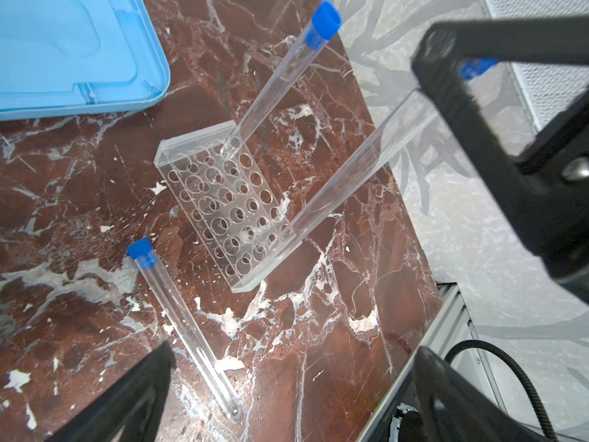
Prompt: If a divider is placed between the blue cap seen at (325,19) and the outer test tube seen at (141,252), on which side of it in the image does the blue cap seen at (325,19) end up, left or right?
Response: right

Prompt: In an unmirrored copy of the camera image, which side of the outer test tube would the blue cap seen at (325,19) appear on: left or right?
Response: right

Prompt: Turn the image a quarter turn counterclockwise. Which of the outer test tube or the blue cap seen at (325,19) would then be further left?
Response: the blue cap

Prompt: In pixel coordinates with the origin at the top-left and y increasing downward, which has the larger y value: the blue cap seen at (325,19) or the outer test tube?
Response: the outer test tube

